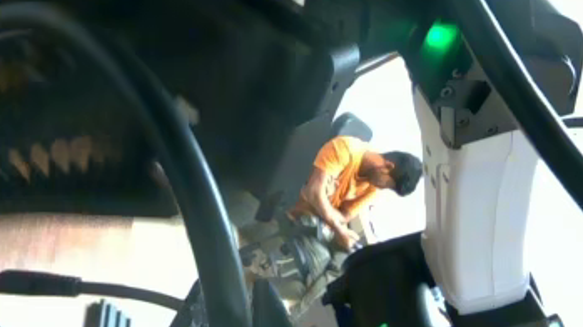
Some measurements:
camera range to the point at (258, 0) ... 14.1 centimetres
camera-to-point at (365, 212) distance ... 292.4 centimetres
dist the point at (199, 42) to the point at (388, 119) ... 289.0 centimetres
